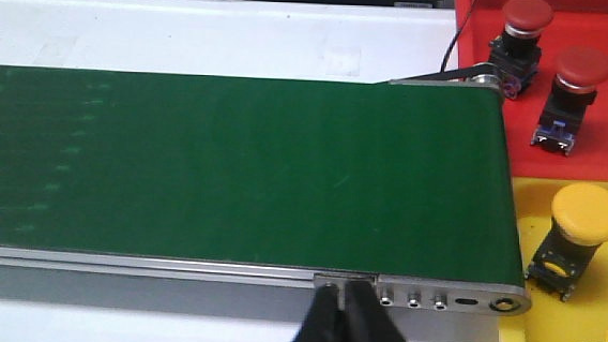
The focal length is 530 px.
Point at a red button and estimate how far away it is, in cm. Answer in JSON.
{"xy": [527, 13], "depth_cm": 39.8}
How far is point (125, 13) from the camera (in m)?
0.55
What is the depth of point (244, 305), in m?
0.35
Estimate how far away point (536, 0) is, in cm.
40.6
